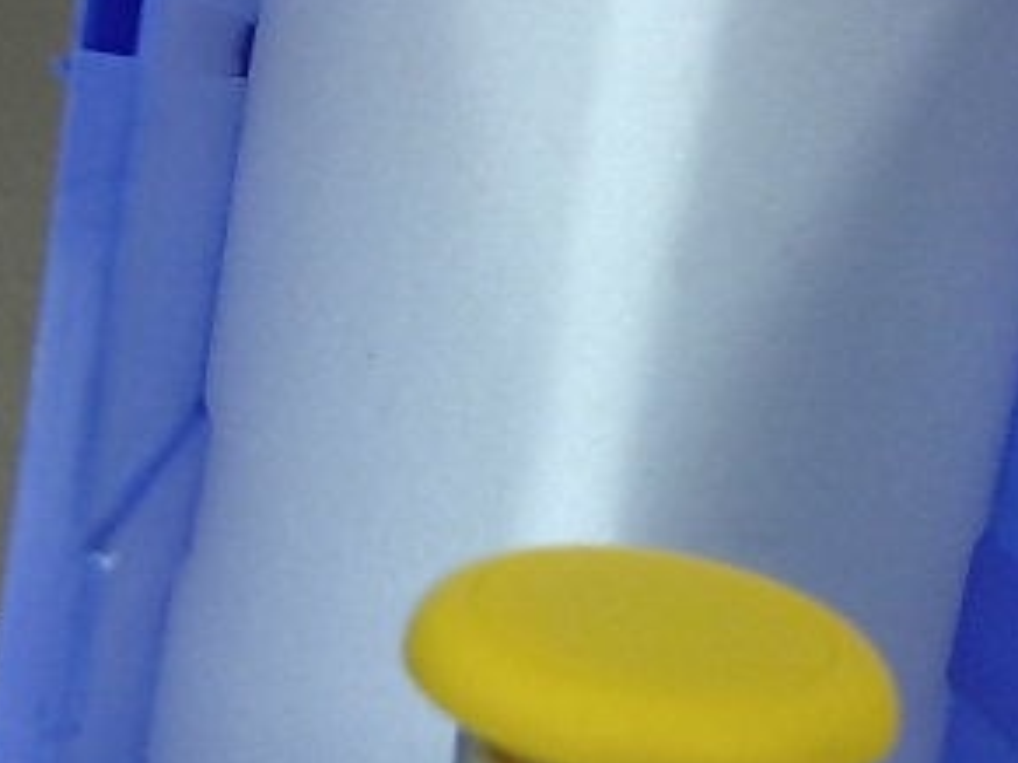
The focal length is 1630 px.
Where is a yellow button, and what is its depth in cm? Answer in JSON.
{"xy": [669, 680], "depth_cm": 14.2}
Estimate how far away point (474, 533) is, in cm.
35.4
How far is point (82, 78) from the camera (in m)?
0.234
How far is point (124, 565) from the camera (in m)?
0.279
